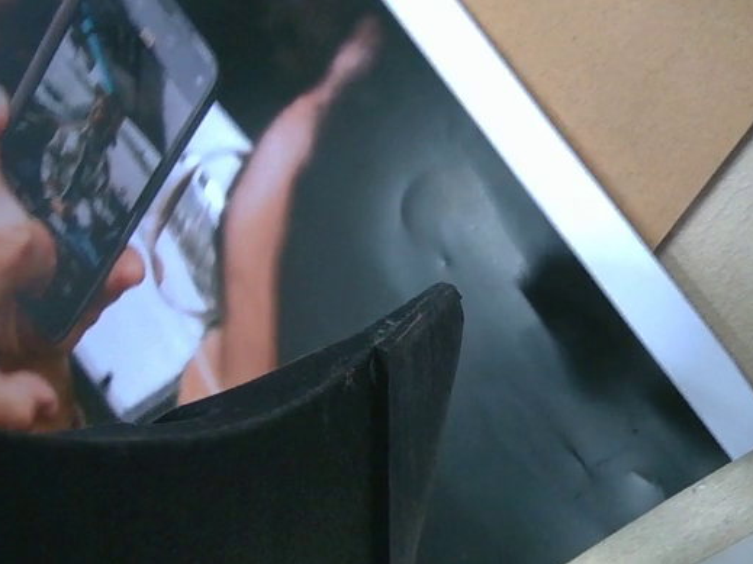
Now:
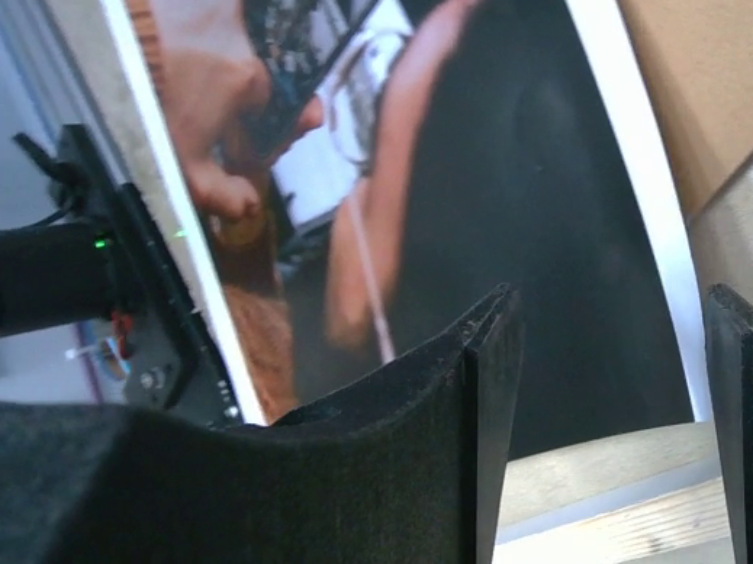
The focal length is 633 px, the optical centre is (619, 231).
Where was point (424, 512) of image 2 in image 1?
on the gripper
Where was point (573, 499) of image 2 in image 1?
out of view
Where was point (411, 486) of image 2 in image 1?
on the gripper
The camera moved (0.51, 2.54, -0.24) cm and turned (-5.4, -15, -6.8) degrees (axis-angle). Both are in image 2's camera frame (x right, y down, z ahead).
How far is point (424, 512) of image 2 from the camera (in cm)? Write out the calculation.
Match in image 1: it moves with the camera, so can't triangulate
Estimated depth ≈ 7.4 cm
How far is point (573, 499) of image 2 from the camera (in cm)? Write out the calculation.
Match in image 1: out of view, so can't triangulate
Estimated depth ≈ 21.7 cm
